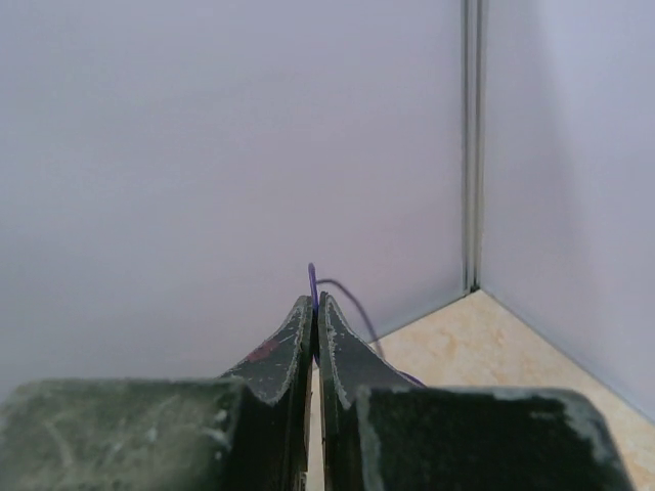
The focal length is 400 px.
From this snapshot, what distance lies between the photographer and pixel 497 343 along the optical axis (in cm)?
81.7

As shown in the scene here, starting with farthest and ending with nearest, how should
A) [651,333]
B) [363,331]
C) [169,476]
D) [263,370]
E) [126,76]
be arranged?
[363,331]
[651,333]
[126,76]
[263,370]
[169,476]

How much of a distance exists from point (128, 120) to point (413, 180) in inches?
19.83

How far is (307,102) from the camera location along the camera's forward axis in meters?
0.629

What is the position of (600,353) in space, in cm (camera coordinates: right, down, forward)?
(48.1, 18.4, 69.9)

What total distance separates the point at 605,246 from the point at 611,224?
0.039 meters

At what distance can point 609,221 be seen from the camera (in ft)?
1.932

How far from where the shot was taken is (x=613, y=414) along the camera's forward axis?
65.8cm

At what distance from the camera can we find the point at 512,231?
31.33 inches

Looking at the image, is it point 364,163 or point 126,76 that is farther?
point 364,163

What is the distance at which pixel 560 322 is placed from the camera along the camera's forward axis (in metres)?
0.764

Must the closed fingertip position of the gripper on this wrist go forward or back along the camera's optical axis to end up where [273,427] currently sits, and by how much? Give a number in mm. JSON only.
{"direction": "back", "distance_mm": 104}

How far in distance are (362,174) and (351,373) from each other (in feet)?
2.212

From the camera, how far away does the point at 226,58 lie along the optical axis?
21.80 inches

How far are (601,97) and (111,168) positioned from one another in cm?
67.9

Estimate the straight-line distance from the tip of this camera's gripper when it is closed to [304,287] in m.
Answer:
0.633

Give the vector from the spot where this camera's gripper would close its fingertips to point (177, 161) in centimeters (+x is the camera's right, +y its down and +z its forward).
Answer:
(-21.9, -15.1, 44.4)

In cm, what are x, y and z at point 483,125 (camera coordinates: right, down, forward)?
(29.4, -23.3, 75.2)

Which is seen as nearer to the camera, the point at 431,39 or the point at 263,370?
the point at 263,370

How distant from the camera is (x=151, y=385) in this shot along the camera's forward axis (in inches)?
1.34

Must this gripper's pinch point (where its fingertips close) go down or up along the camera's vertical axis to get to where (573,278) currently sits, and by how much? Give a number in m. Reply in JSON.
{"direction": "down", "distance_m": 0.032}

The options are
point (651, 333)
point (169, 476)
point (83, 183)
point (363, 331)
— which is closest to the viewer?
point (169, 476)

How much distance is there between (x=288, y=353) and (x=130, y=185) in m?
0.578

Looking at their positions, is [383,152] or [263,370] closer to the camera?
[263,370]

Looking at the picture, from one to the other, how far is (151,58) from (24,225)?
29.2cm

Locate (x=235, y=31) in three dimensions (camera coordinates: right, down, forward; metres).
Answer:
(-0.124, -0.296, 0.541)

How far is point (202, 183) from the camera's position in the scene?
2.047ft
